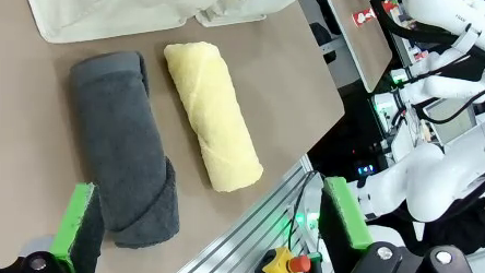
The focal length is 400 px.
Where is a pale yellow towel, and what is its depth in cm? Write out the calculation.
Location: (212, 114)
Opposite edges: (188, 43), (242, 187)
Apparent span = √((242 − 188)² + (187 − 43)²) = 154 px
Physical span ≈ 21.4 cm
Depth = focal length × physical span ÷ apparent span = 400 × 21.4 ÷ 154 = 55.6 cm
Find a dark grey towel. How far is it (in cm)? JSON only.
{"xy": [125, 146], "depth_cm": 38.9}
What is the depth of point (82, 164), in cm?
41.6
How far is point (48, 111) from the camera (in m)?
0.406
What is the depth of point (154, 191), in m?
0.387
